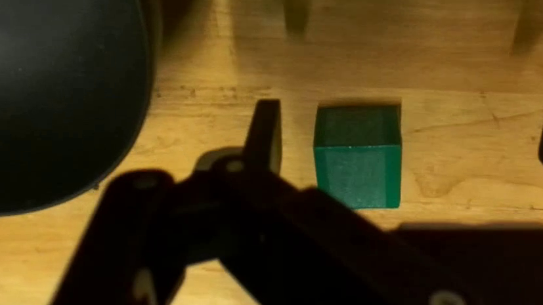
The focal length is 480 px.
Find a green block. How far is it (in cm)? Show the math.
Position in the image: (358, 130)
Edges: (314, 156), (401, 156)
Size in the image = 401 - 314 = 87 px
Real size ≈ 3.6 cm
Distance from the camera = focal length * real size / size in the image = 480 * 3.6 / 87 = 19.9 cm
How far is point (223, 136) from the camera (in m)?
0.227
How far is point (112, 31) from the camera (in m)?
0.186
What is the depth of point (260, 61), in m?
0.203
